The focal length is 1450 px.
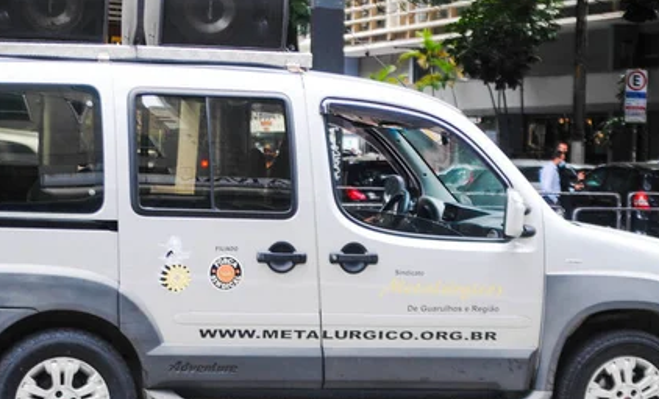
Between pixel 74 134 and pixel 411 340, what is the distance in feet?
6.40

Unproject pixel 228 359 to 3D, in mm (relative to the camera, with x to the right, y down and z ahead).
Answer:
(-493, 784, 7108)

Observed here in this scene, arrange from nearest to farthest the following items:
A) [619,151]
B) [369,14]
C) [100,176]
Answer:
1. [100,176]
2. [619,151]
3. [369,14]

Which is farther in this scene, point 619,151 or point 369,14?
point 369,14

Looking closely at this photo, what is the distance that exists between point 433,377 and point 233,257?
1.20 metres

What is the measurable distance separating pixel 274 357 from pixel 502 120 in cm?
4523

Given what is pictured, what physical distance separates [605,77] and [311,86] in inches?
1551

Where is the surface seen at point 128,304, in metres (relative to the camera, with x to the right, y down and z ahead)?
(-0.96, 0.51, 6.95)

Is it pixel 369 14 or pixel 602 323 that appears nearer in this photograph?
pixel 602 323

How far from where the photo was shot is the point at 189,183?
704 centimetres

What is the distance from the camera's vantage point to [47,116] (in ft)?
22.7

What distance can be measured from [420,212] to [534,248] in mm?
672

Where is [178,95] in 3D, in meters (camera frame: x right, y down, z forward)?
(-0.73, -0.50, 7.06)

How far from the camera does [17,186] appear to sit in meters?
6.88

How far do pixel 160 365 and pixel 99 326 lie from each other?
0.35 meters

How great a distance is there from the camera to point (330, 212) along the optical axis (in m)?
7.19

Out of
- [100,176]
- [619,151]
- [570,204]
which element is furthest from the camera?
[619,151]

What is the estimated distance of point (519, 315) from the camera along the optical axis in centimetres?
736

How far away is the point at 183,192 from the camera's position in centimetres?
703

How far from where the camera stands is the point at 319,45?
12.5m

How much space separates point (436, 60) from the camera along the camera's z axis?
50664mm

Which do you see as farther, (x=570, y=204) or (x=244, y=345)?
(x=570, y=204)

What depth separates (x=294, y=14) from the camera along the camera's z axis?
18639 mm
